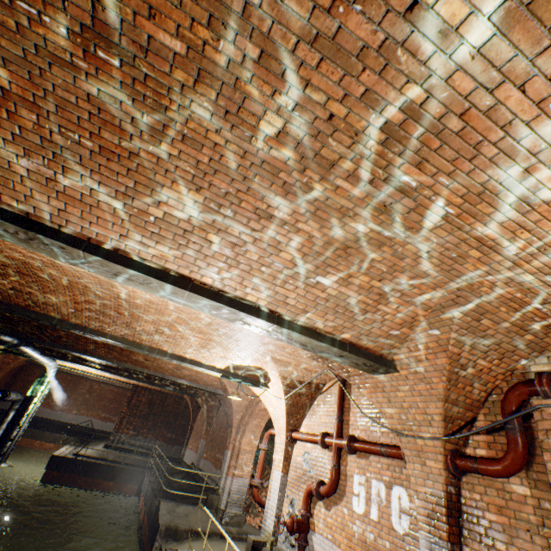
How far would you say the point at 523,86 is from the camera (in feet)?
4.66

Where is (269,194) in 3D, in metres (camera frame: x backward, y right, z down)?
(-2.45, -0.05, -0.72)

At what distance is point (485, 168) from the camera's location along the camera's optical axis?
6.12ft

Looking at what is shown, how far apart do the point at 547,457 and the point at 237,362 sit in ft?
20.5

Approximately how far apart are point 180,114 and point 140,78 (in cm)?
30

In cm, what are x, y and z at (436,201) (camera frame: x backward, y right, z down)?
(-218, 128, -58)

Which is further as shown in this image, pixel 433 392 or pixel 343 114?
pixel 433 392

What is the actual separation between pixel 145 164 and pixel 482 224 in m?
2.90

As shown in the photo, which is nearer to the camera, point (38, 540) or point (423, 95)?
point (423, 95)

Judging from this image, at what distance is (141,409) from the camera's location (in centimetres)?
1922

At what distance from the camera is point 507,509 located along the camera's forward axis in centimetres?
351

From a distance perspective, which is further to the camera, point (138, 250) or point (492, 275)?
point (138, 250)

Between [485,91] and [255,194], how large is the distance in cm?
167

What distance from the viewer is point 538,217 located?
2.10 m

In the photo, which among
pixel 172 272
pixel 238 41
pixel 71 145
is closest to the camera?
pixel 238 41

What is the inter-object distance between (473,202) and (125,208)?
3.14 meters

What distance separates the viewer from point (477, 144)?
5.71ft

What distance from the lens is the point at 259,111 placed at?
1.87 meters

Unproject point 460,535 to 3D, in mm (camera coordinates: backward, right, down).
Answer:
(-3832, 2569, 3610)

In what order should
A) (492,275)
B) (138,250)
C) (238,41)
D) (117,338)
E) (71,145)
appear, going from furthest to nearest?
(117,338) > (138,250) > (492,275) > (71,145) > (238,41)

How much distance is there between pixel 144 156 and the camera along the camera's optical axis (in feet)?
7.70

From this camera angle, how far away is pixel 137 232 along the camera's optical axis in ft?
9.93

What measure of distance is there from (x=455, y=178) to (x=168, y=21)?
208cm
